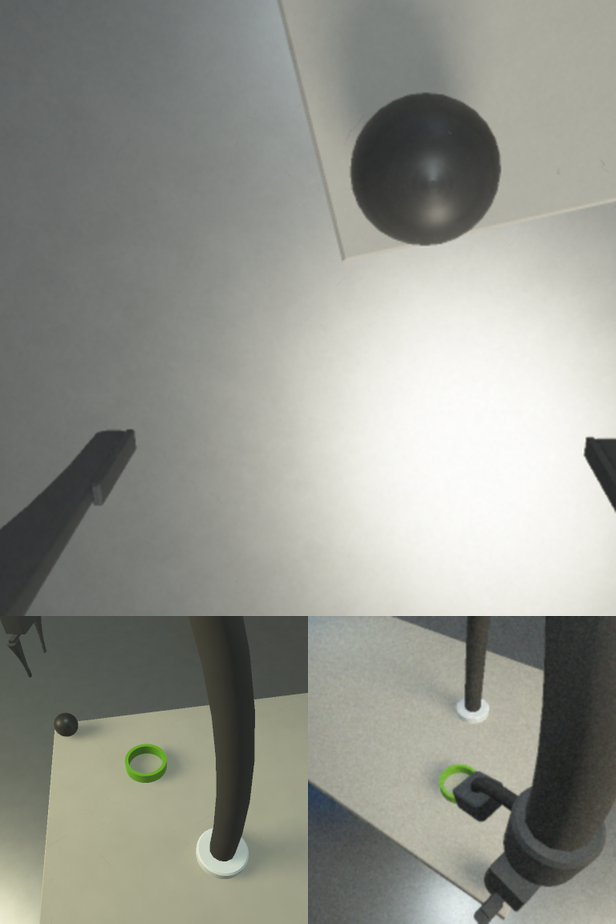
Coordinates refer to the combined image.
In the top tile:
Pixel x=53, y=333 is at a depth of 100 cm.
The z-distance from the camera to pixel x=4, y=382 is 104 cm.
The straight-line distance between pixel x=53, y=333 and pixel x=4, y=382 is 12 cm.
Taking depth into account, the ball near x=425, y=170 and pixel x=222, y=540 are 101 cm apart.
The real-world distance between pixel x=243, y=535 and pixel x=542, y=603 is approximately 52 cm.
Going straight from pixel x=124, y=549 to pixel x=519, y=99 covers 107 cm.
Relative to the camera, the ball near x=425, y=170 sits at a depth of 22 cm.
